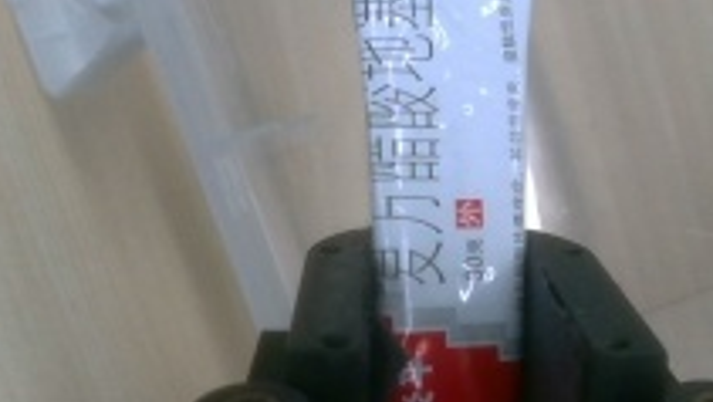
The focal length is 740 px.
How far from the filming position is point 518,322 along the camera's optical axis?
0.274ft

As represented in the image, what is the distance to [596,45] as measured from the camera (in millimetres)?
237

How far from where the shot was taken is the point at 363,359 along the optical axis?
7.1cm

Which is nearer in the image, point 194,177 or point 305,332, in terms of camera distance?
point 305,332

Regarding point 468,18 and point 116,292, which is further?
point 116,292

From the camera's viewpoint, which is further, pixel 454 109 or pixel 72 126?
pixel 72 126

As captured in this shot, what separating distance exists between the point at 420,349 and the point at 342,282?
12mm

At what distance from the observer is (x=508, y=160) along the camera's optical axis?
81mm

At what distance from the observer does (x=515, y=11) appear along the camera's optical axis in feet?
0.266

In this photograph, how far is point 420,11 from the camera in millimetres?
80

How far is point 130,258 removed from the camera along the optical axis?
0.233 meters

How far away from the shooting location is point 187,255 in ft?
0.768

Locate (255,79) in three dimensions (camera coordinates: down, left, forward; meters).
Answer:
(-0.038, 0.031, 0.232)

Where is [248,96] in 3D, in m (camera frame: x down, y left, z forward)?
(-0.032, 0.034, 0.232)

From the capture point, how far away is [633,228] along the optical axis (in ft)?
0.792

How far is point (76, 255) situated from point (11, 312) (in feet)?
0.090

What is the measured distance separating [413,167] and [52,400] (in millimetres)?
198

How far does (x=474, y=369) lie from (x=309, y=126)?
16.1cm

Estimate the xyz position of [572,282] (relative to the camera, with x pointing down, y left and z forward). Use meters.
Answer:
(0.009, -0.024, 0.080)

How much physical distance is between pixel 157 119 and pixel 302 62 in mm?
49

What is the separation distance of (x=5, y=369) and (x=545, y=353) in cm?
20.6
